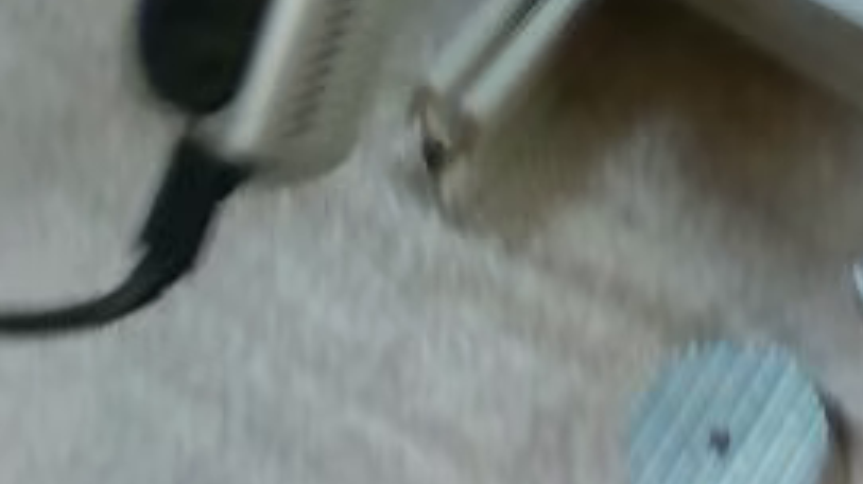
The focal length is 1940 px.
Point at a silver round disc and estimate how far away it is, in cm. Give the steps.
Location: (734, 463)
Edges: (628, 453), (839, 453)
Size in pixels = 839 - 628 = 211 px
Real size: about 4.9 cm
Distance from the camera = focal length * real size / size in pixels = 1940 * 4.9 / 211 = 45.1 cm
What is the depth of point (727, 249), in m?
0.500
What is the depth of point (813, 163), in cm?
50.1
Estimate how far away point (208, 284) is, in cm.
55.0
